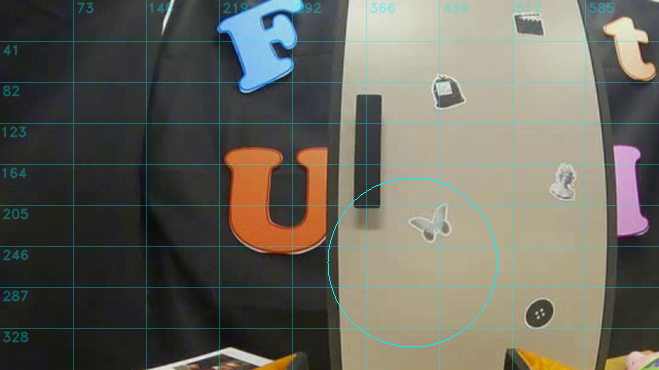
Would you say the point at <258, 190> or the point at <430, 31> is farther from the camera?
point at <258, 190>

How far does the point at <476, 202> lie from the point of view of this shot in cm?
44.2

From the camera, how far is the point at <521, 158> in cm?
43.8

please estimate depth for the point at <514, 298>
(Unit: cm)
42.1

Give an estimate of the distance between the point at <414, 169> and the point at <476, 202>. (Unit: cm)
8.8

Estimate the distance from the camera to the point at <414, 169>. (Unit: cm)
45.9

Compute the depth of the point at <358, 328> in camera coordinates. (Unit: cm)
45.2

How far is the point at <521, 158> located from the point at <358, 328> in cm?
31.5

